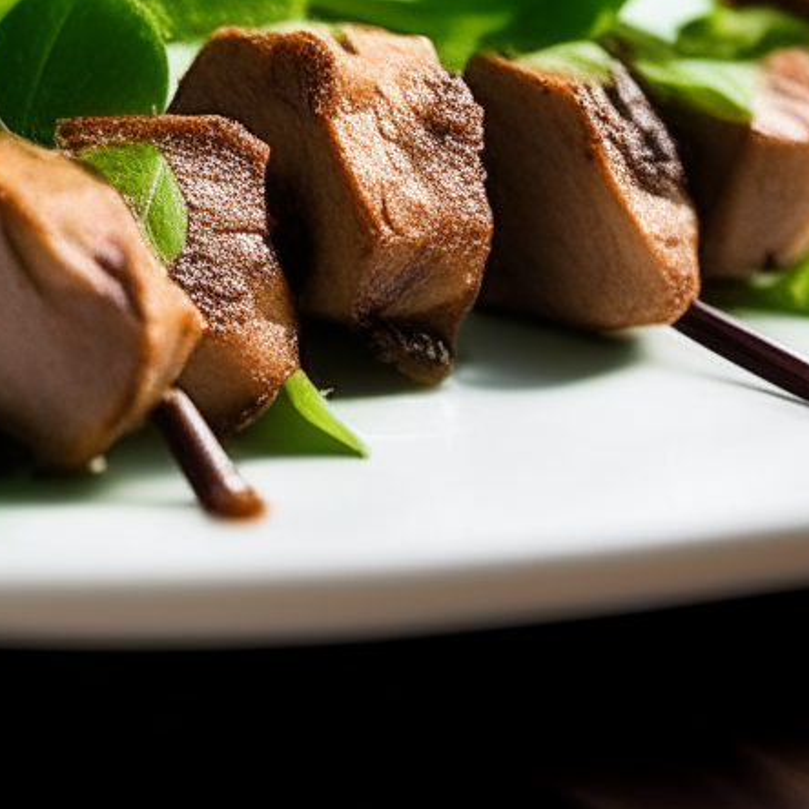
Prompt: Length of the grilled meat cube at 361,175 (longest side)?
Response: around 3.6 cm

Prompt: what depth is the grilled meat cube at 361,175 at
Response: around 41.3 cm

